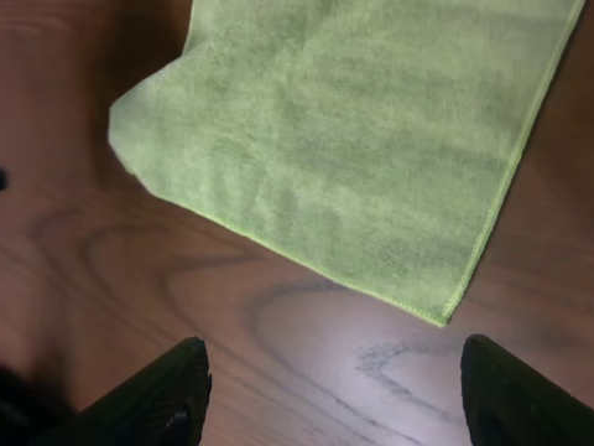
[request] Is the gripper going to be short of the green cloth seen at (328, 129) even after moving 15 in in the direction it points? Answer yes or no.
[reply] no
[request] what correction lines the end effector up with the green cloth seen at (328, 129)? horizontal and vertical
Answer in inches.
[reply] 0.1 in left, 0.7 in up
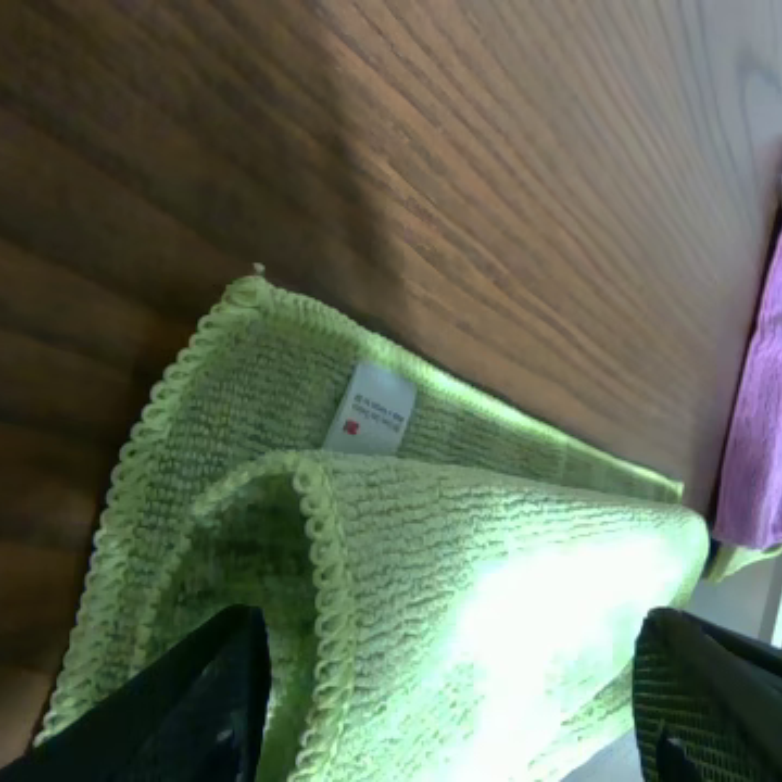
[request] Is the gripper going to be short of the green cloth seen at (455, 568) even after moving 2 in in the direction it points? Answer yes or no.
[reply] no
